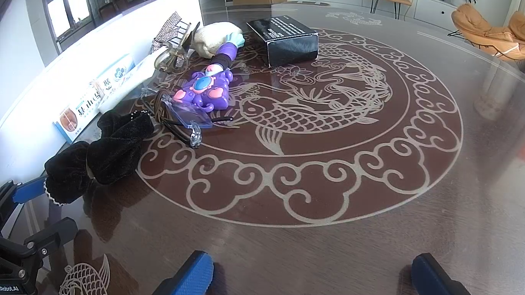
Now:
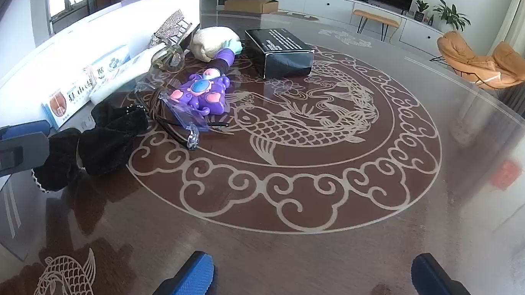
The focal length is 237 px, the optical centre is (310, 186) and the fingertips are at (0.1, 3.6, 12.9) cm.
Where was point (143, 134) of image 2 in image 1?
[150, 137]
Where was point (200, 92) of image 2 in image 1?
[203, 89]
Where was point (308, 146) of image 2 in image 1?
[317, 132]
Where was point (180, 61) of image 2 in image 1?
[184, 61]
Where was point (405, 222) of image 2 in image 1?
[424, 207]
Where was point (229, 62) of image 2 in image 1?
[231, 55]
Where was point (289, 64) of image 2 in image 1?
[293, 50]
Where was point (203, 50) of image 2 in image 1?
[205, 47]
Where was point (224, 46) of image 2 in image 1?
[226, 40]
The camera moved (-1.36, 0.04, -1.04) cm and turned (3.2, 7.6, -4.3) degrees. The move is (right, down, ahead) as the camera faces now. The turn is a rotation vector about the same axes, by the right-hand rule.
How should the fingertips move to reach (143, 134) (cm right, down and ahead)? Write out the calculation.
In image 1: (150, 137)
Lens distortion: too large to triangulate
Depth by eye ≈ 16.2 cm
Right of the camera ≈ -14.3 cm
Down from the camera ≈ -4.5 cm
Offset = (right, down, depth) - fingertips = (-14.3, -4.5, 16.2) - (0.1, 3.6, 12.9) = (-14.4, -8.1, 3.3) cm
Would closing now pinch that exact spot? no
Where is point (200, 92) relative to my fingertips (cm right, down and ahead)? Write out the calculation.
In image 1: (203, 89)
Lens distortion: large, but it mostly cancels out here
With the camera's turn undone = (203, 89) rotated by (-3.2, -7.6, 4.3) degrees = (173, 89)
Disparity in x = 173 - 200 = -27 px
Pixels from centre = 173 - 310 = -137 px
Depth = (focal length * move right - pixels from centre * move ahead) / disparity = (237 * (-1.36) - (-137) * (-1.04)) / (-27) = (-322.32 - 142.48) / (-27) = -464.8 / (-27) = 17.2 cm
Right of the camera ≈ -9.2 cm
Down from the camera ≈ -7.9 cm
Offset = (right, down, depth) - fingertips = (-9.2, -7.9, 17.2) - (0.1, 3.6, 12.9) = (-9.3, -11.5, 4.3) cm
Would closing now pinch that exact spot? no
